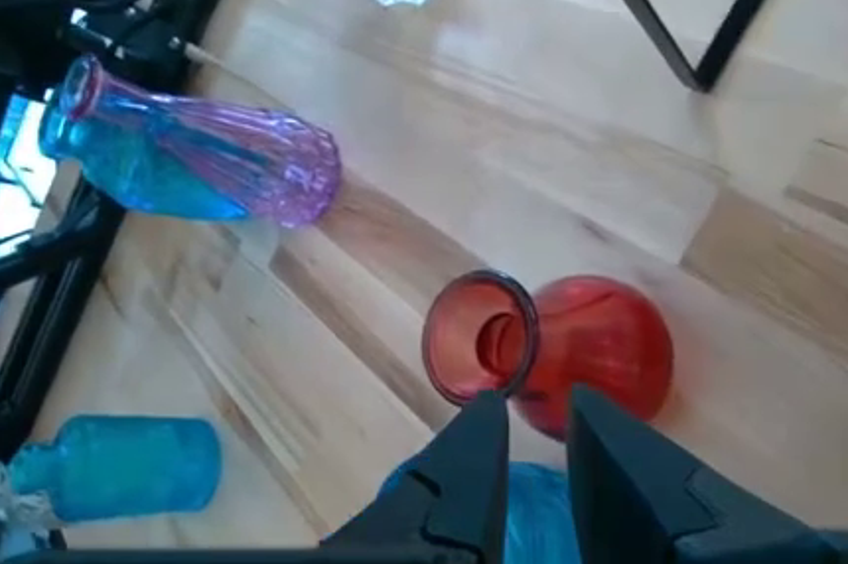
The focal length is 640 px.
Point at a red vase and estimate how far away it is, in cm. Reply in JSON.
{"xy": [486, 316], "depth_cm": 20.0}
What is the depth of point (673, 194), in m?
0.277
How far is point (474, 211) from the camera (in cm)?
34.1
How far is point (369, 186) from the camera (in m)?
0.391
